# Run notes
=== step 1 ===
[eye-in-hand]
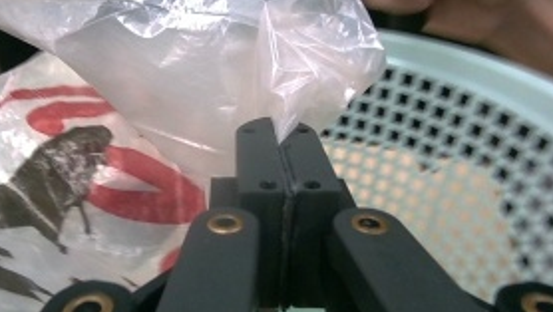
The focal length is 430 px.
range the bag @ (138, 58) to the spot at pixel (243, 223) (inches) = 4
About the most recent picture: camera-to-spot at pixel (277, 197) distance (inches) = 3
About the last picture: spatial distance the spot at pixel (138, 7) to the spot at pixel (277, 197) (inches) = 4
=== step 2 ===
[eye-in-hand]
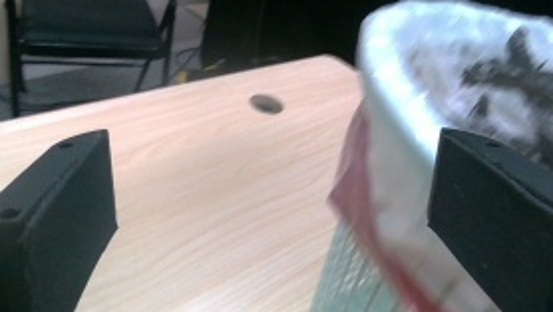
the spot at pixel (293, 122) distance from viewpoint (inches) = 24
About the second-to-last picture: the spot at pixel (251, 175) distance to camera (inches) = 3
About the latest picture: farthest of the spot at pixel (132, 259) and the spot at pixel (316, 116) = spot at pixel (316, 116)
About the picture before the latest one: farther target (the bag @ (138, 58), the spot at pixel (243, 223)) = bag @ (138, 58)
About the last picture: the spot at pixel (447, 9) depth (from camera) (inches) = 9
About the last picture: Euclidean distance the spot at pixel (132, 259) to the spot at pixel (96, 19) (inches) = 40
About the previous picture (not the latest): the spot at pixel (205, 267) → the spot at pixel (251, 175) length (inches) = 1
